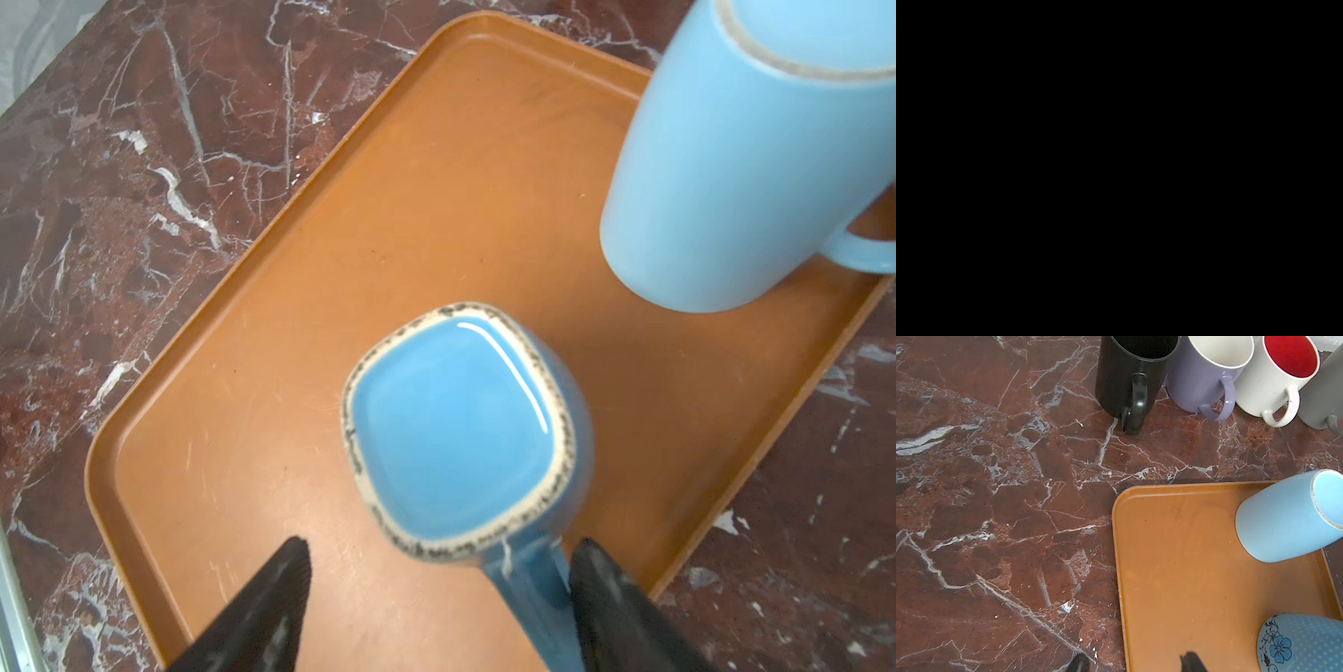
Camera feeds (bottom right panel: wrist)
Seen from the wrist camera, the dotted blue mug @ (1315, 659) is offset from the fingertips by 16.4 cm to the right.
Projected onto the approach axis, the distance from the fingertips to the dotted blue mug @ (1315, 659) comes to 10.4 cm.
